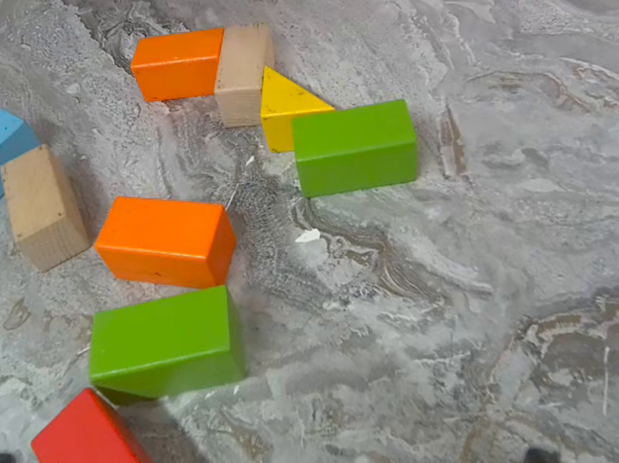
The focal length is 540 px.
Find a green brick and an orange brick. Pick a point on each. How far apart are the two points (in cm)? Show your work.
Green brick: pixel (354, 149), depth ≈ 26.5 cm
Orange brick: pixel (167, 242), depth ≈ 25.1 cm
Offset in the image plane ≈ 9.8 cm
Depth offset = 26.5 − 25.1 = 1.4 cm
Distance = √(offset in the image plane² + depth offset²) = √(9.8² + 1.4²) = 9.9 cm
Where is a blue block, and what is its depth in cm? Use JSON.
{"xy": [2, 139], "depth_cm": 32.2}
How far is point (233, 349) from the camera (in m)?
0.217
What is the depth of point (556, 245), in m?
0.246
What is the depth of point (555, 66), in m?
0.314
